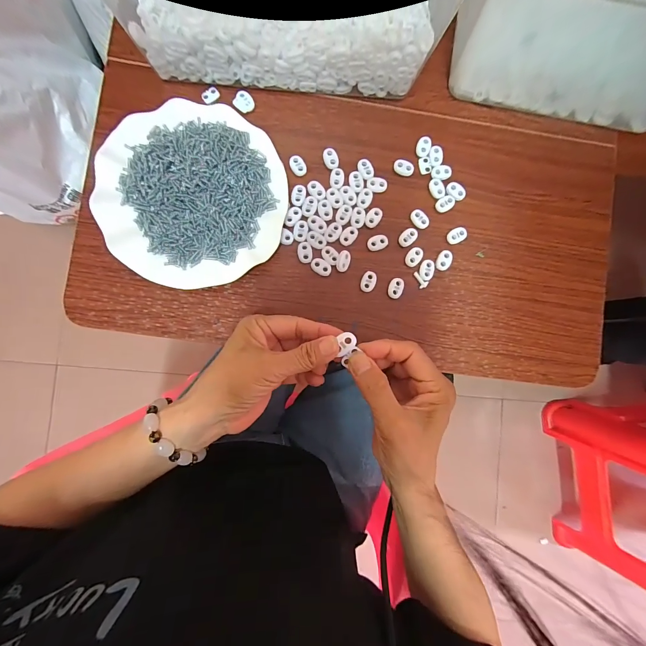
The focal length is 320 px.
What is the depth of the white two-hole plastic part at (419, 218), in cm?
35.2
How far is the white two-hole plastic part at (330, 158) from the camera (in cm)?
34.6
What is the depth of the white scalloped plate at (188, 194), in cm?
32.7
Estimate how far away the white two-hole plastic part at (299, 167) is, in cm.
34.4
